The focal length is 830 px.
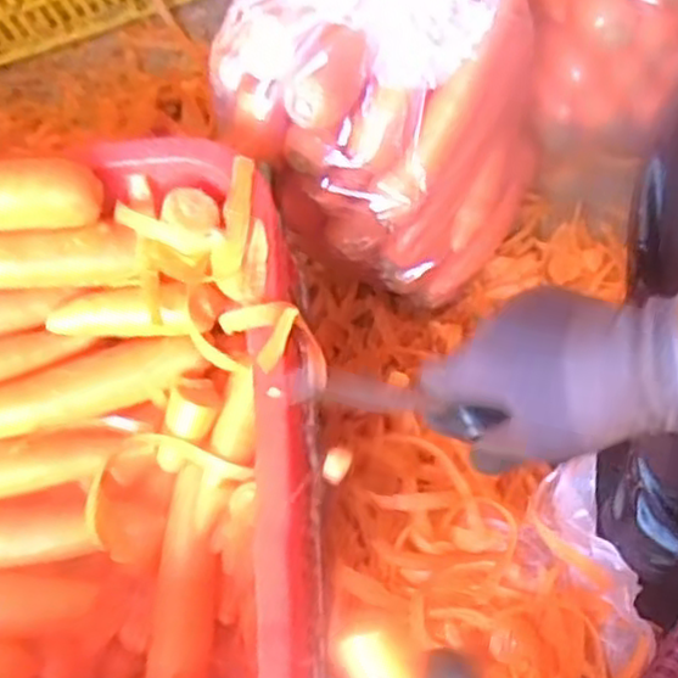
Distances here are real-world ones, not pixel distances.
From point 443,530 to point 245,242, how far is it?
0.286 m

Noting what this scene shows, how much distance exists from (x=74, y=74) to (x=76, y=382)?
0.542 metres

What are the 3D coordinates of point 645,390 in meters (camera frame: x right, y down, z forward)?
(0.134, 0.022, 0.349)

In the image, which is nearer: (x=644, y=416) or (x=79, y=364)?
(x=644, y=416)

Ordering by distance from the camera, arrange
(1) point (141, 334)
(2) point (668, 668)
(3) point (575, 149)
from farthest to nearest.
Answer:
1. (3) point (575, 149)
2. (1) point (141, 334)
3. (2) point (668, 668)

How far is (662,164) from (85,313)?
41.3 cm

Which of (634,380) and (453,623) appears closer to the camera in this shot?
(634,380)

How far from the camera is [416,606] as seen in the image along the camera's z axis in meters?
0.670

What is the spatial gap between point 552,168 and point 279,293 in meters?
0.424

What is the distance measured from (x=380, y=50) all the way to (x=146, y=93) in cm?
44.4

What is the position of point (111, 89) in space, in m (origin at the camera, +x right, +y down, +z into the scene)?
(-0.232, -0.256, 1.020)

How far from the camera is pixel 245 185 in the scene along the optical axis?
23.89 inches

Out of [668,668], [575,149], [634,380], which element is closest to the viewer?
[634,380]

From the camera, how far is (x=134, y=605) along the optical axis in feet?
2.304

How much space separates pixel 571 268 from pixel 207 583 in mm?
481

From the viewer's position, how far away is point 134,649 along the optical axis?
70.1 centimetres

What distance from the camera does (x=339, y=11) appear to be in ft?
2.179

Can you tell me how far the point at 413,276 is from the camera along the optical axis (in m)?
0.791

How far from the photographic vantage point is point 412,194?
672 millimetres

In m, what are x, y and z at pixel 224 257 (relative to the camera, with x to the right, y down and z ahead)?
(-0.073, -0.050, 0.609)

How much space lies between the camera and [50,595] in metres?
0.657

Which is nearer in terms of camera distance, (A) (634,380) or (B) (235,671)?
(A) (634,380)

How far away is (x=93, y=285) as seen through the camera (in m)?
0.647
